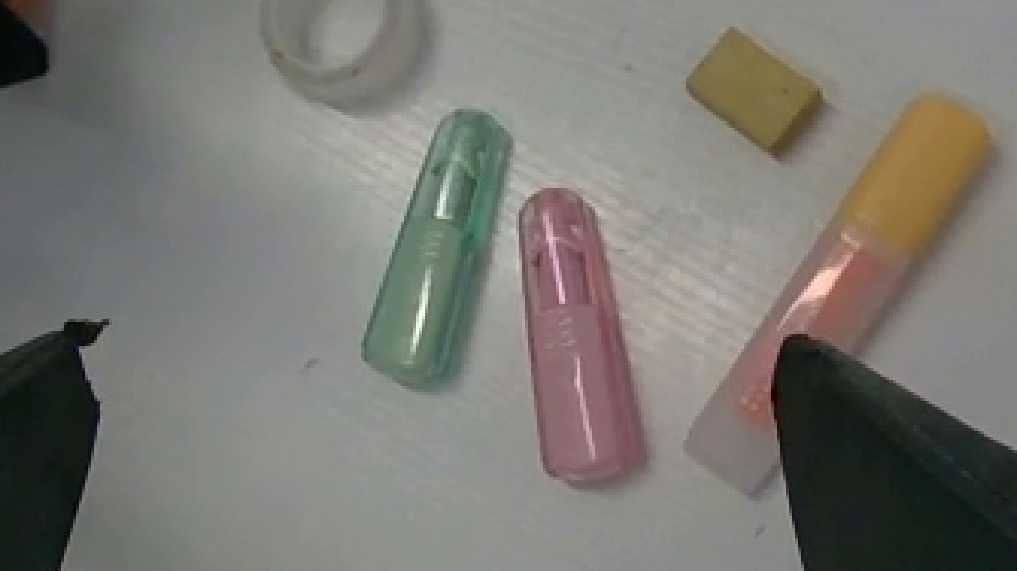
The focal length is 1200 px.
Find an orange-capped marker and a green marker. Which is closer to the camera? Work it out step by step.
Orange-capped marker: pixel (851, 280), depth ≈ 31.4 cm
Green marker: pixel (432, 250), depth ≈ 35.8 cm
Comparison: 31.4 < 35.8
Answer: orange-capped marker
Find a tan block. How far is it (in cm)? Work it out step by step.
Pixel: (751, 86)
Opposite edges: (706, 55), (804, 126)
Apparent span = √((804 − 706)² + (126 − 55)²) = 121 px
True span ≈ 3.5 cm
Depth = focal length × true span ÷ apparent span = 1200 × 3.5 ÷ 121 = 34.7 cm
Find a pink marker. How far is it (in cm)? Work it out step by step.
Pixel: (578, 329)
Opposite edges: (556, 191), (598, 485)
Apparent span = √((598 − 556)² + (485 − 191)²) = 297 px
True span ≈ 8.5 cm
Depth = focal length × true span ÷ apparent span = 1200 × 8.5 ÷ 297 = 34.3 cm
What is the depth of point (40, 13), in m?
0.446
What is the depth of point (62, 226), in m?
0.420
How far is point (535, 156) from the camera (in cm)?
36.7
